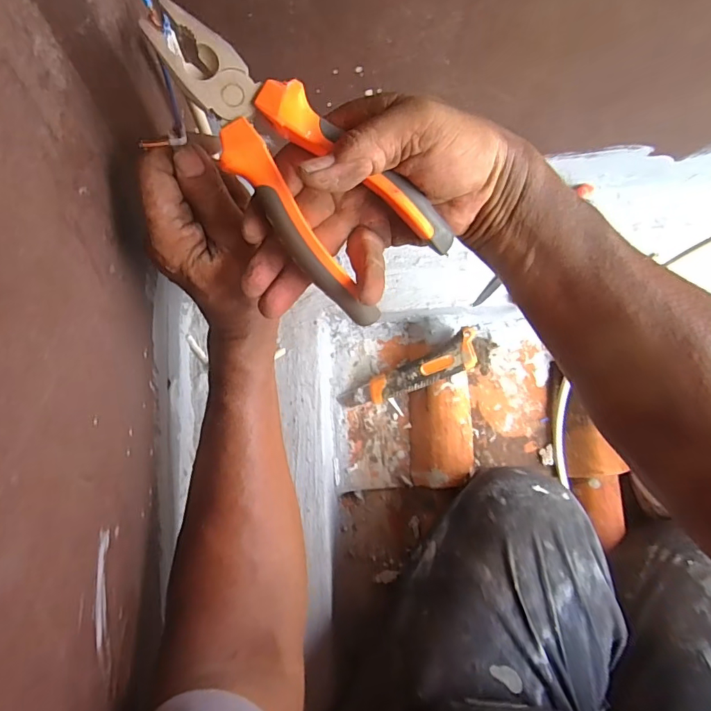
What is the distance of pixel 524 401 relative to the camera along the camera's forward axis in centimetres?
59.0

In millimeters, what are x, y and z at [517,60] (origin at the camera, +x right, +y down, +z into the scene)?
(118, -217, 334)

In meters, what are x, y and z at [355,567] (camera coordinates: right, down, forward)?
(-0.002, 0.240, 0.561)

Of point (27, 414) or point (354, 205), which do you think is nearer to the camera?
point (27, 414)

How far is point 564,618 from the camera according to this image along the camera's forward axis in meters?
0.42

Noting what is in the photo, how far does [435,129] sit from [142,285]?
0.24m

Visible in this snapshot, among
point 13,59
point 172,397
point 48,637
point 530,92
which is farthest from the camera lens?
point 172,397

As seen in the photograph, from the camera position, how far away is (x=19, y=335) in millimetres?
200

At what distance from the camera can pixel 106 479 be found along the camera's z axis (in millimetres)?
285

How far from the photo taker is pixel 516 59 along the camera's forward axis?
0.33 meters

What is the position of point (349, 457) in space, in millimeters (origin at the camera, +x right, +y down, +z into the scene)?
(-8, 116, 561)

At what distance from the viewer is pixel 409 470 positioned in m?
0.56

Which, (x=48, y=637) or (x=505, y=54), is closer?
(x=48, y=637)

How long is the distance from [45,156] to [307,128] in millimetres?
128

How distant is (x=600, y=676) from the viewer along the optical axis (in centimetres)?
42.3

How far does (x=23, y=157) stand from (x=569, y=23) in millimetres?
344

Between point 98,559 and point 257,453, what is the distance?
109 mm

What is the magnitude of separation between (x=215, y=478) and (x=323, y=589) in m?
0.22

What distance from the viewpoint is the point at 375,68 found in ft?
1.08

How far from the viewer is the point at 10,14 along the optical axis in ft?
0.61

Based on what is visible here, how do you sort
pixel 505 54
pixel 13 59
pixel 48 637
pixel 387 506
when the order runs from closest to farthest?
pixel 13 59
pixel 48 637
pixel 505 54
pixel 387 506

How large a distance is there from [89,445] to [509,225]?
0.890 ft

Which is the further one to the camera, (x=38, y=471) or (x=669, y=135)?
(x=669, y=135)
